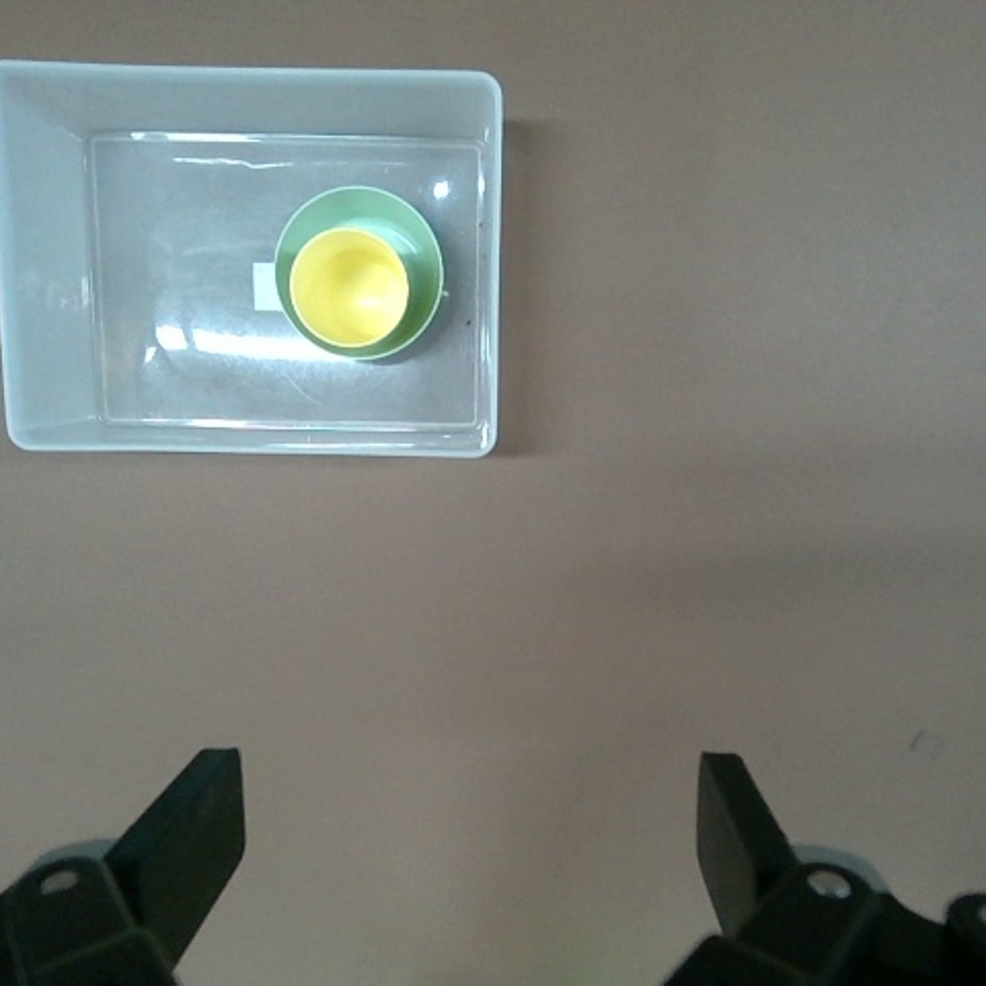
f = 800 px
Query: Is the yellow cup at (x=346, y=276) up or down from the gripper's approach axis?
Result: Shift up.
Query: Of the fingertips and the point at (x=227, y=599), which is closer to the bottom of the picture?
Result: The fingertips are nearer the bottom of the picture than the point at (x=227, y=599).
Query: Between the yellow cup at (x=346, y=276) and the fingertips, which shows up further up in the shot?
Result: The yellow cup at (x=346, y=276) is further up in the shot.
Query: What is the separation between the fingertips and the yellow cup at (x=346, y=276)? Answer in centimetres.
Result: 44.7cm in a straight line.
